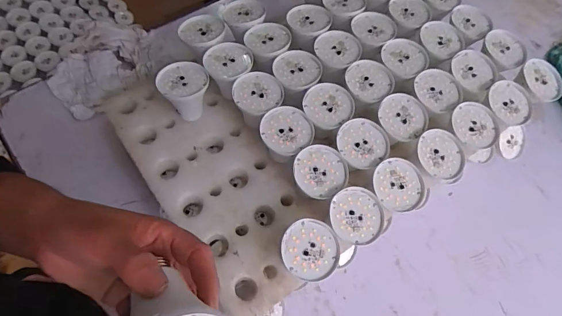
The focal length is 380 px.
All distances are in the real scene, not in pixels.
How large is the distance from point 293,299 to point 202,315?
1.243 ft

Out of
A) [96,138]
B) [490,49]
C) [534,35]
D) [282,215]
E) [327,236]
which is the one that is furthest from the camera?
[534,35]

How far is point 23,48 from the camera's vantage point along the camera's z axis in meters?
1.041

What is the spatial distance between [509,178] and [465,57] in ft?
0.854

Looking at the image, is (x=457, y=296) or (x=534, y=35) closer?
(x=457, y=296)

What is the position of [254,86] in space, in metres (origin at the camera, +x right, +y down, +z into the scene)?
(-0.035, -0.094, 0.496)

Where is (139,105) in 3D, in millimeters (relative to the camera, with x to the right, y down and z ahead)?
(-201, -75, 542)

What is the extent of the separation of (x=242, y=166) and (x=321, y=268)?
0.175 meters

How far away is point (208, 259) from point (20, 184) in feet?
0.532

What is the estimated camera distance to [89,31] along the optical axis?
646mm

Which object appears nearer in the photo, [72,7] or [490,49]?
[490,49]

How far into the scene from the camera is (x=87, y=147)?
0.639m

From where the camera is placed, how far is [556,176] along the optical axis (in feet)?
2.205

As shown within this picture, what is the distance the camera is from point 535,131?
704mm

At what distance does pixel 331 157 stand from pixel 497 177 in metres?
0.379

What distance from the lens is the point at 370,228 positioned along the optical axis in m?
0.428

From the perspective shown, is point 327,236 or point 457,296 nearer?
point 327,236

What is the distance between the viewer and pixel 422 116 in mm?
491

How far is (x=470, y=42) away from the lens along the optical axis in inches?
22.30

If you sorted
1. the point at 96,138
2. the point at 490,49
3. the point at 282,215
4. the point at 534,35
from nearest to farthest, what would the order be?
the point at 282,215 < the point at 490,49 < the point at 96,138 < the point at 534,35

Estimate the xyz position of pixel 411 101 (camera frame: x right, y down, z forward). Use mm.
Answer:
(172, -74, 498)

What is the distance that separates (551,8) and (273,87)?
2.488ft

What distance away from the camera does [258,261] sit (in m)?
0.450
